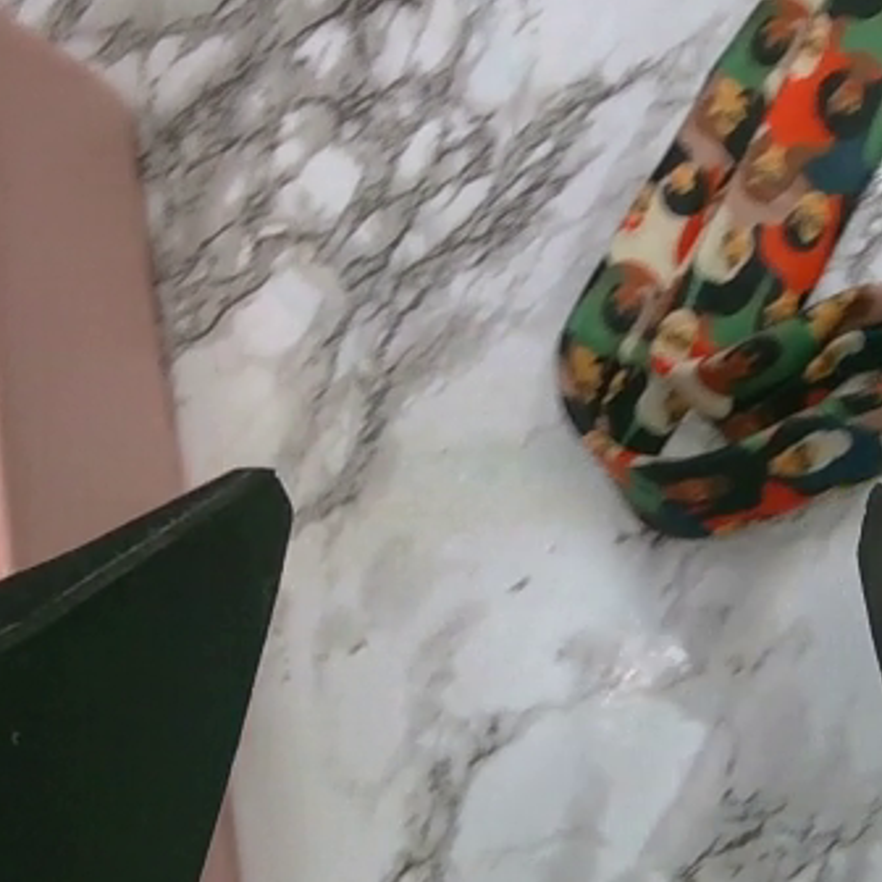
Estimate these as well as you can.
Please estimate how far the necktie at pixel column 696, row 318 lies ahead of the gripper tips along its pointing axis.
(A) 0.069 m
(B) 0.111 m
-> B
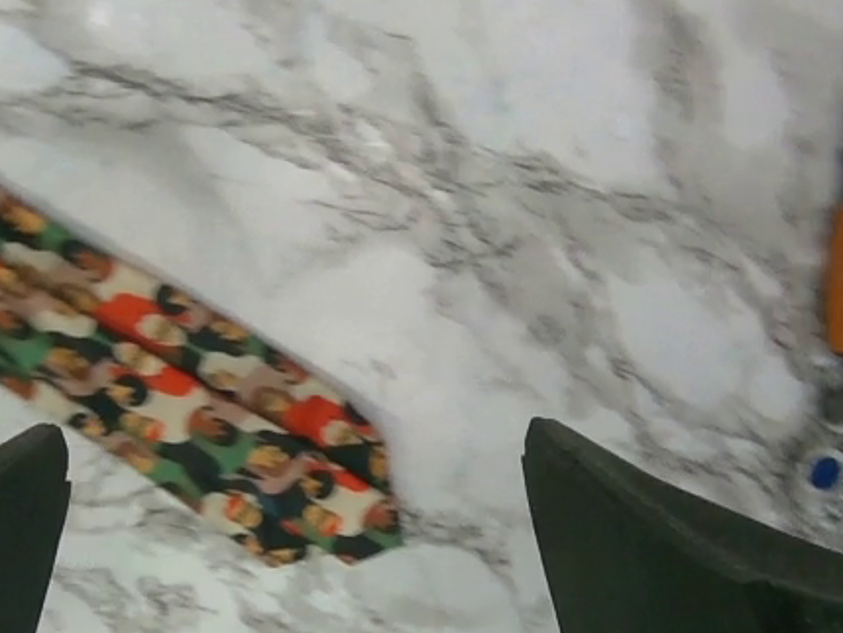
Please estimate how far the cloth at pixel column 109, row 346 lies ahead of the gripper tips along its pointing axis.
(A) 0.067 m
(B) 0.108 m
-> B
